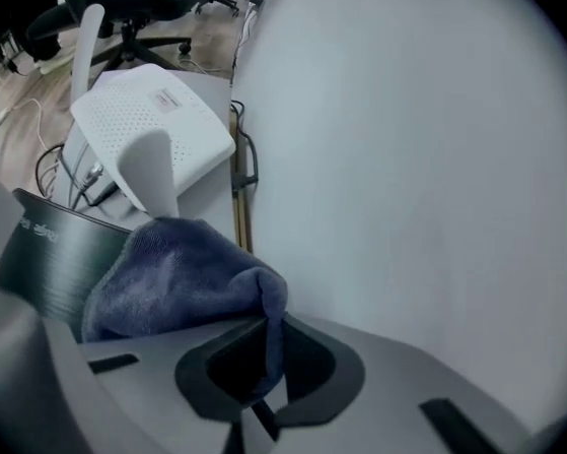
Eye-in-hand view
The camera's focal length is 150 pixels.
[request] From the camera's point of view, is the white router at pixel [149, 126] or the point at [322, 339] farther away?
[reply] the white router at pixel [149, 126]
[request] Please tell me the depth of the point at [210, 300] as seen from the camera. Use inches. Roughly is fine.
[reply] 4 in
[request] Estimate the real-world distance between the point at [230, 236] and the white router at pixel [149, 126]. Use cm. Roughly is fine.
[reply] 14 cm
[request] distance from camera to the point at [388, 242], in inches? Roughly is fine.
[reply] 3 in
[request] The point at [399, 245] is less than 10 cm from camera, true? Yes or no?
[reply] yes
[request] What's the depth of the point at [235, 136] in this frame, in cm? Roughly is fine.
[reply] 30 cm
